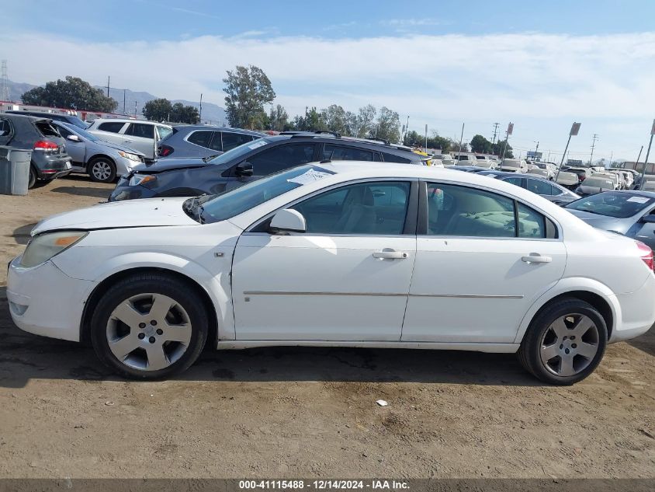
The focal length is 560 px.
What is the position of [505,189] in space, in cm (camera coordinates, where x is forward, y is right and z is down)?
(442, 141, -45)

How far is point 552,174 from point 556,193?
104ft

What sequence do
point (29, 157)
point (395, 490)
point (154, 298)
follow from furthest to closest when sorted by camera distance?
point (29, 157), point (154, 298), point (395, 490)

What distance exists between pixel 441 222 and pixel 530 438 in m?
1.61

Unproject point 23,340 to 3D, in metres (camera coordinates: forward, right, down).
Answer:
(4.40, -2.39, 0.74)

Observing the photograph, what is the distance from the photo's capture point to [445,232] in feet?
13.8

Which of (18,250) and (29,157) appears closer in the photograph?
(18,250)

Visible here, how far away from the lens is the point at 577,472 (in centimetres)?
334

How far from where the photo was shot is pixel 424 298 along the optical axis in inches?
161

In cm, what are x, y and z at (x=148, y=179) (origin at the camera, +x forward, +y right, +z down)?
(738, -236, -88)

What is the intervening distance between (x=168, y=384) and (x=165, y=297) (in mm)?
638

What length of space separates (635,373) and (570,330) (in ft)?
3.54

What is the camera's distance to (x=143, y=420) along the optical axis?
344cm

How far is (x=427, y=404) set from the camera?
3.99 m

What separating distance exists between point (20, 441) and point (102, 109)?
3175 inches

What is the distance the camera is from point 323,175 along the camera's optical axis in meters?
4.35

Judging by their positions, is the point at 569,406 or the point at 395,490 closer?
the point at 395,490

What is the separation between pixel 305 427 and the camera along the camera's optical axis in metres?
3.53

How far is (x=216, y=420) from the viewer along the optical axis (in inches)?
139

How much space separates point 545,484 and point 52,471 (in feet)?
8.82

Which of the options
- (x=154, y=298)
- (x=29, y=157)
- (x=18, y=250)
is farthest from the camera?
(x=29, y=157)

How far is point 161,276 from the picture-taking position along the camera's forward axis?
382cm

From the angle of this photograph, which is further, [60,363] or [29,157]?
[29,157]
